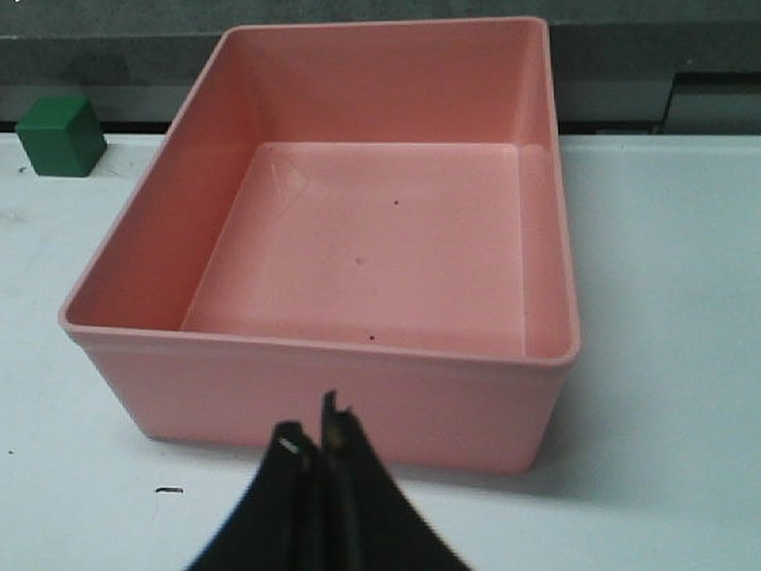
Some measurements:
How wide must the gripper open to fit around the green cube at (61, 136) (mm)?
The real width of the green cube at (61, 136) is roughly 64 mm.
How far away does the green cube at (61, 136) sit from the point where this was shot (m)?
The distance between the lens and the green cube at (61, 136) is 0.580 m.
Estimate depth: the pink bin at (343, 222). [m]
From the lens, the pink bin at (343, 222) is about 0.519 m away.
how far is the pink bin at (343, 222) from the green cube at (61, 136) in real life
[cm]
Taking depth into account, the green cube at (61, 136) and the pink bin at (343, 222) are 25.1 cm apart.
